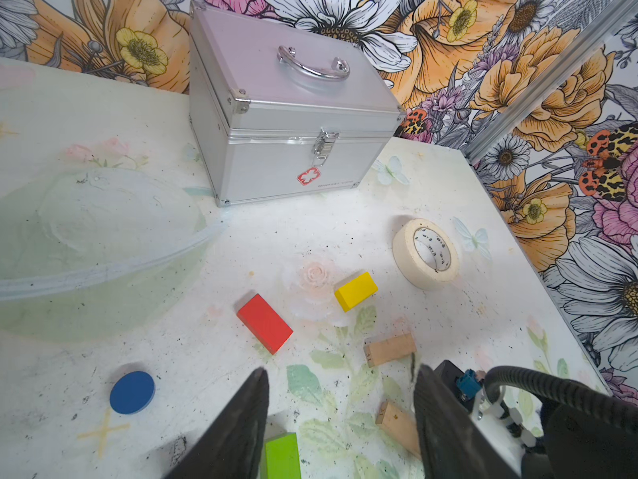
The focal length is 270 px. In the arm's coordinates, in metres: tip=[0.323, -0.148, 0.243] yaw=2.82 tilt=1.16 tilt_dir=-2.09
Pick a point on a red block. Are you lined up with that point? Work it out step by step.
Red block: at (258, 316)
Going straight down, the gripper lands at: (241, 428)
Offset right in the image ≈ -0.005 m (measured in the arm's xy plane; from this camera angle, the point appears right of the landing spot)
Offset up in the image ≈ 0.096 m
Image right, in the arm's axes = (cos(yaw), sin(yaw)) = (cos(2.82), sin(2.82)) = (-0.949, 0.316)
Image up, in the arm's axes = (-sin(yaw), cos(yaw)) = (-0.316, -0.949)
Move = offset right × image right + offset up × image up = -0.005 × (-0.949, 0.316) + 0.096 × (-0.316, -0.949) = (-0.026, -0.093) m
Target = tip + move = (0.323, -0.148) + (-0.026, -0.093) = (0.297, -0.241) m
Distance to move = √((-0.026)² + (-0.093)²) = 0.097 m
Lined up (within 0.02 m)? 0.097 ≥ 0.02, so no
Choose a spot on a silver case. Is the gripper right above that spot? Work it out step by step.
Silver case: at (269, 132)
Going straight down, the gripper lands at: (241, 428)
Offset right in the image ≈ -0.043 m (measured in the arm's xy plane; from this camera angle, the point appears right of the landing spot)
Offset up in the image ≈ 0.245 m
Image right, in the arm's axes = (cos(yaw), sin(yaw)) = (cos(2.82), sin(2.82)) = (-0.949, 0.316)
Image up, in the arm's axes = (-sin(yaw), cos(yaw)) = (-0.316, -0.949)
Move = offset right × image right + offset up × image up = -0.043 × (-0.949, 0.316) + 0.245 × (-0.316, -0.949) = (-0.037, -0.246) m
Target = tip + move = (0.323, -0.148) + (-0.037, -0.246) = (0.286, -0.394) m
Distance to move = √((-0.037)² + (-0.246)²) = 0.249 m
Lined up (within 0.02 m)? 0.249 ≥ 0.02, so no
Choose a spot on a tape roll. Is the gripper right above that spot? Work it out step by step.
Tape roll: at (423, 270)
Going straight down, the gripper lands at: (241, 428)
Offset right in the image ≈ 0.231 m
Offset up in the image ≈ 0.195 m
Image right, in the arm's axes = (cos(yaw), sin(yaw)) = (cos(2.82), sin(2.82)) = (-0.949, 0.316)
Image up, in the arm's axes = (-sin(yaw), cos(yaw)) = (-0.316, -0.949)
Move = offset right × image right + offset up × image up = 0.231 × (-0.949, 0.316) + 0.195 × (-0.316, -0.949) = (-0.281, -0.112) m
Target = tip + move = (0.323, -0.148) + (-0.281, -0.112) = (0.042, -0.260) m
Distance to move = √((-0.281)² + (-0.112)²) = 0.302 m
Lined up (within 0.02 m)? 0.302 ≥ 0.02, so no
